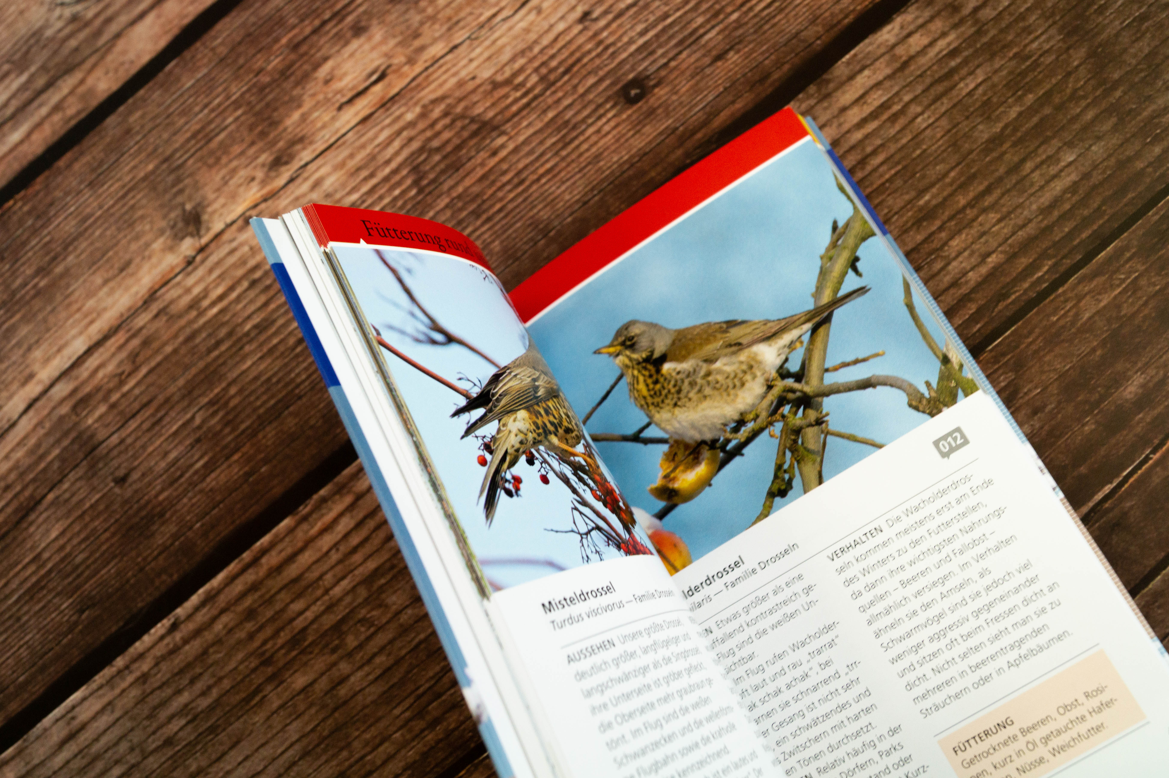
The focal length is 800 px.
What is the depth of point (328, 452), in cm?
29.7
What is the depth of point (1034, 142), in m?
0.28
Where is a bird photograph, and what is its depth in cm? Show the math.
Pixel: (750, 352)
Edge pixels: (592, 436), (904, 271)
Span in the image = sqrt((904 - 592)**2 + (436 - 271)**2) = 353 px
Physical span ~ 11.7 cm
Depth = focal length * physical span / span in the image = 800 * 11.7 / 353 = 26.5 cm
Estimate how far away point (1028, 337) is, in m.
0.27
